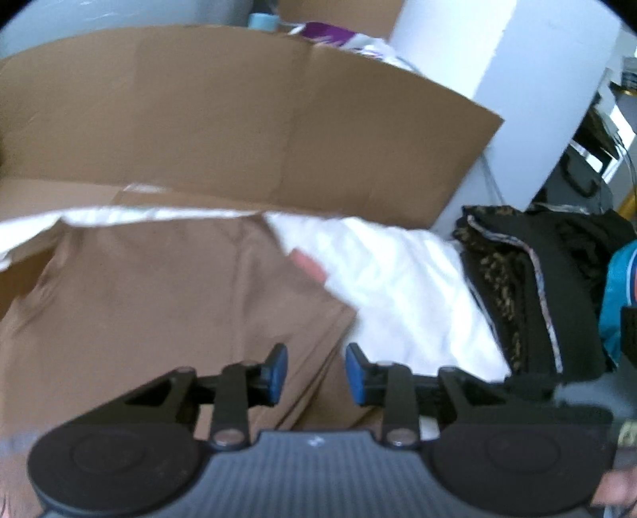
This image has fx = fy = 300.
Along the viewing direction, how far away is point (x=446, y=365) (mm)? 237 millimeters
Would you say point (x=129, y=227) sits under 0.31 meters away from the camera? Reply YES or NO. YES
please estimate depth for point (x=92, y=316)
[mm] 163 millimeters
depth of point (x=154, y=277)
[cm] 20.1 centimeters
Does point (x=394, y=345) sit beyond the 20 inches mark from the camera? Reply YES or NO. NO
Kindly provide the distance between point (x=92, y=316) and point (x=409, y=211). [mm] 361 millimeters
